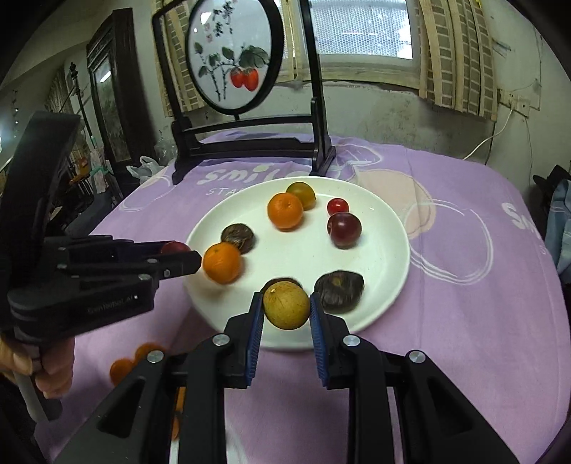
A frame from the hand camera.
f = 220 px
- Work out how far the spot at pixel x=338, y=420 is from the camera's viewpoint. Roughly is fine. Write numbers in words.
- One hundred twenty-seven millimetres.
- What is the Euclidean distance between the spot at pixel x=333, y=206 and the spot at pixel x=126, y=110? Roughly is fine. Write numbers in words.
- One thousand five hundred thirty-nine millimetres.
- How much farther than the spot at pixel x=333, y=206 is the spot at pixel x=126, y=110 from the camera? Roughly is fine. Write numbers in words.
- Six hundred seventy-eight millimetres.
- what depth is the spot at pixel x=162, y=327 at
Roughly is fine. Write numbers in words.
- Two hundred four millimetres.
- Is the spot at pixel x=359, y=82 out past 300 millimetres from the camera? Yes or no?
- Yes.
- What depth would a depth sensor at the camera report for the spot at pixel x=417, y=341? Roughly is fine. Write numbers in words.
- One hundred fifty-nine millimetres.
